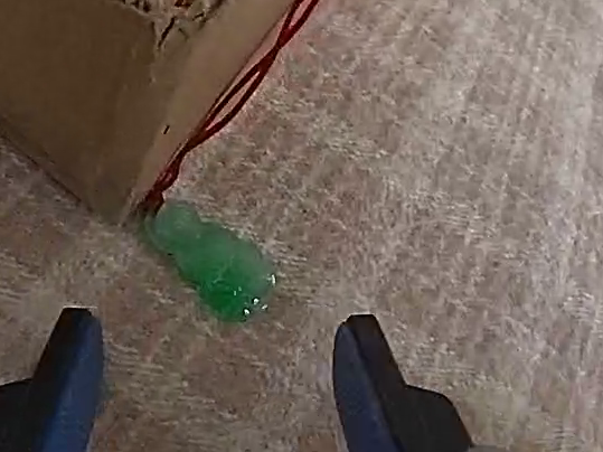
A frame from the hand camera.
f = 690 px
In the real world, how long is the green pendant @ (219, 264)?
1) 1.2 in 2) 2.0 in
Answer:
1
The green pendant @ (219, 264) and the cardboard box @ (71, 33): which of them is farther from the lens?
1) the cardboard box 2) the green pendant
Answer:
2
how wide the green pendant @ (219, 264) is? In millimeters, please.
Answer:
15 mm
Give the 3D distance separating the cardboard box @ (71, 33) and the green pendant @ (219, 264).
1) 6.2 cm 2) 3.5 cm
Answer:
1
